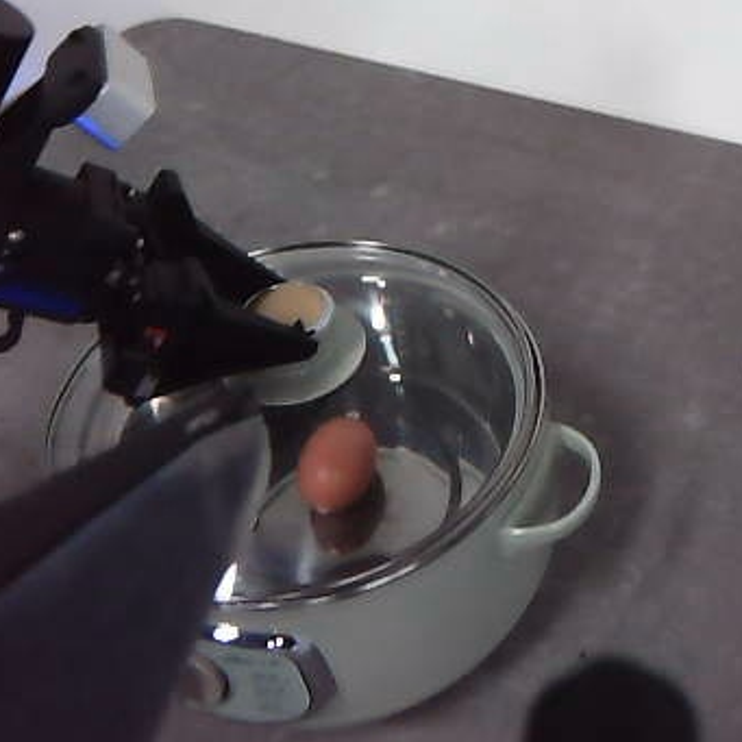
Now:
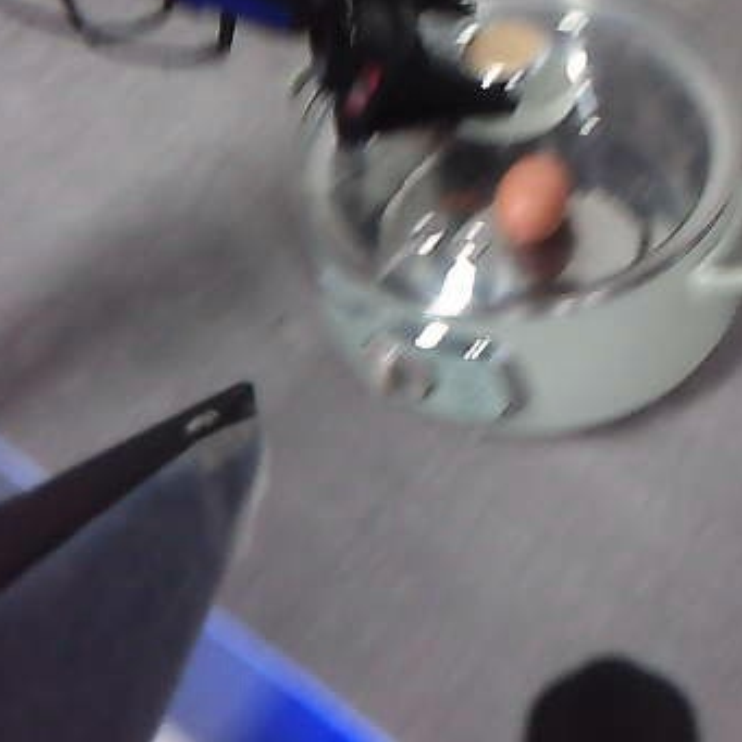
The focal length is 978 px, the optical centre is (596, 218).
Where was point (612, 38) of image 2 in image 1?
[413, 295]
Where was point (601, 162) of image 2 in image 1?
[410, 408]
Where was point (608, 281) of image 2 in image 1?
[417, 549]
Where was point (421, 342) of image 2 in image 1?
[218, 636]
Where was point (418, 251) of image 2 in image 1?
hidden
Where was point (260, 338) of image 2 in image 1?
hidden
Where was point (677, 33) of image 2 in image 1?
[475, 288]
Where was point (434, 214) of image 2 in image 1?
hidden
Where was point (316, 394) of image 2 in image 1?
hidden
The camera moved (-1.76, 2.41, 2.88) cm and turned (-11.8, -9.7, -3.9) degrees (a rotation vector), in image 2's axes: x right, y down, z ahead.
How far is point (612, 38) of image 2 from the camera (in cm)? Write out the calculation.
In image 1: (413, 295)
Lens distortion: small
With the camera's turn undone = (413, 295) rotated by (11.8, 9.7, 3.9) degrees = (583, 86)
Disparity in y = 86 − 38 = 48 px
Pixels from centre = 86 − 218 = -132 px
Depth = (focal length × move down − pixels from centre × move ahead) / disparity = (978 × 2.41 − (-132) × 2.88) / 48 = (2356.98 − (-380.16)) / 48 = 2737.14 / 48 = 57.0 cm
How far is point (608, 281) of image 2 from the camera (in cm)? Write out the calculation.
In image 1: (417, 549)
Lens distortion: small
With the camera's turn undone = (417, 549) rotated by (11.8, 9.7, 3.9) degrees = (575, 326)
Disparity in y = 326 − 281 = 45 px
Pixels from centre = 326 − 218 = 108 px
Depth = (focal length × move down − pixels from centre × move ahead) / disparity = (978 × 2.41 − 108 × 2.88) / 45 = (2356.98 − 311.04) / 45 = 2045.94 / 45 = 45.5 cm
